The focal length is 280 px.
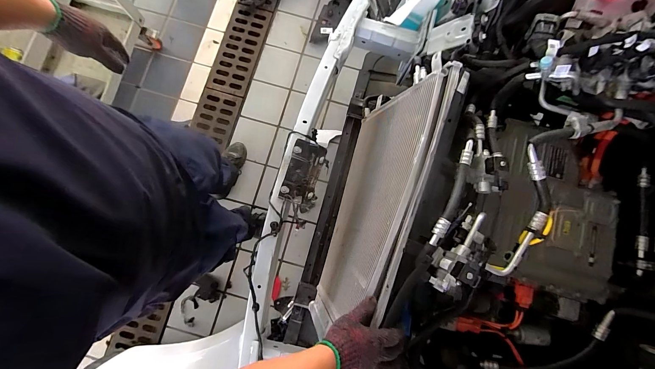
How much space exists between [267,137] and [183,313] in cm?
89.2

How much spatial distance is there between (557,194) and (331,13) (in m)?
1.279

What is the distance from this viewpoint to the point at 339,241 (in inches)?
33.43

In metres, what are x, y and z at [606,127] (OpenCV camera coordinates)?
(0.545, -0.110, 0.550)

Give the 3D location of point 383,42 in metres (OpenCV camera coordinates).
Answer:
(0.157, -0.398, 0.789)

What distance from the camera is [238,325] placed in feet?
4.062

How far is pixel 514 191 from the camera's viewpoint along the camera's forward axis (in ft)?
2.165

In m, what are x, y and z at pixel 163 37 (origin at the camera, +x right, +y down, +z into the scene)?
(-0.828, -0.738, 1.422)

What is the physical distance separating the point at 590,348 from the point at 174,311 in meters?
1.478

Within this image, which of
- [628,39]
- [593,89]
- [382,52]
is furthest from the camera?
[382,52]

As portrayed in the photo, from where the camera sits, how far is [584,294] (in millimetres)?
649

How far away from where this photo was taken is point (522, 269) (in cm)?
61.6

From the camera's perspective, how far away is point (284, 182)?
68.0 cm

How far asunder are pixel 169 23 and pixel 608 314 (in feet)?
6.592

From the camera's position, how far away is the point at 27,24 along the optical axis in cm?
42.9

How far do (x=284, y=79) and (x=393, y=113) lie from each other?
821 mm

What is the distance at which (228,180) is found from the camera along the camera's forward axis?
3.785 feet

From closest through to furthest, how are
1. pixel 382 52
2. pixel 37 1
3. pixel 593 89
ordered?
pixel 37 1 < pixel 593 89 < pixel 382 52

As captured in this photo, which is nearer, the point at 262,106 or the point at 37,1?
the point at 37,1

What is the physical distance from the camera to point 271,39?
143.4 cm

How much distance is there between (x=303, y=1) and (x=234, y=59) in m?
0.463

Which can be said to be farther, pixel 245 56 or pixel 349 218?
pixel 245 56

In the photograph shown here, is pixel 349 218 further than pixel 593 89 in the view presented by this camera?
Yes
